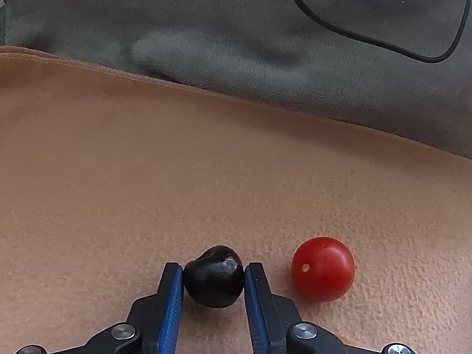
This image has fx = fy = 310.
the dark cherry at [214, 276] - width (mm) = 25
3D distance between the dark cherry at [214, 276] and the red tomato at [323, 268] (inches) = 2
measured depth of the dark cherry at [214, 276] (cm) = 12
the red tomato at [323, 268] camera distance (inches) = 5
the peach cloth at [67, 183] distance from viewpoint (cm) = 15
